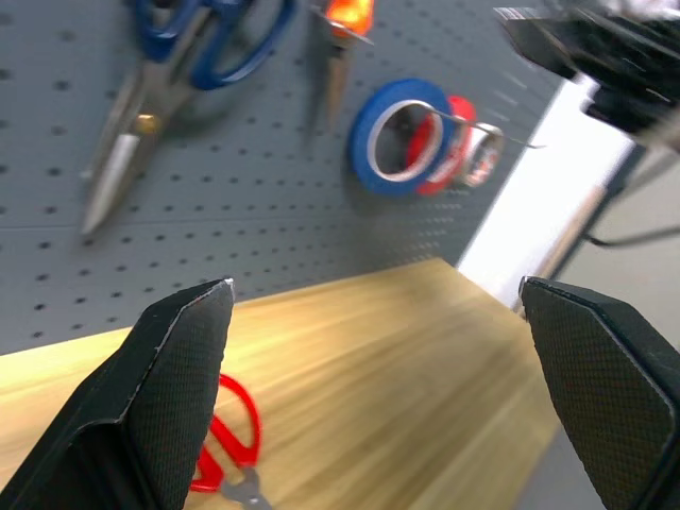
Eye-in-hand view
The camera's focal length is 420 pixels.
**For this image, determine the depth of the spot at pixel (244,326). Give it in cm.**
39.2 cm.

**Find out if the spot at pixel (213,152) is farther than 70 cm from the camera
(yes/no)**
No.

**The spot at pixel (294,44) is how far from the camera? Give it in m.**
0.290 m.

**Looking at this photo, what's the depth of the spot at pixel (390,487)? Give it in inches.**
12.0 in.

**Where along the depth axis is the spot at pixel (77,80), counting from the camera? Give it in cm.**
21.7 cm.

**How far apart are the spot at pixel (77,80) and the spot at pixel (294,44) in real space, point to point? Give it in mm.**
141 mm.

